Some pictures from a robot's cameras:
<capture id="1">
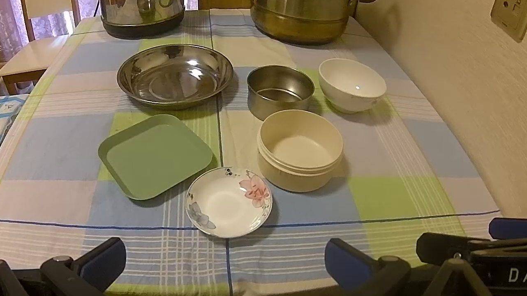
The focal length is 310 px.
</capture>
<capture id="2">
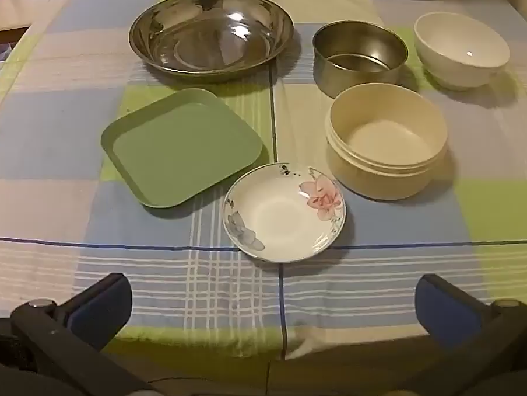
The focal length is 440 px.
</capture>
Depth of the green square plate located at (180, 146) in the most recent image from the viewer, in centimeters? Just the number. 43.4
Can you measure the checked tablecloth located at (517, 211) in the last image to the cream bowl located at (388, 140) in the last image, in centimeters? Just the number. 15.4
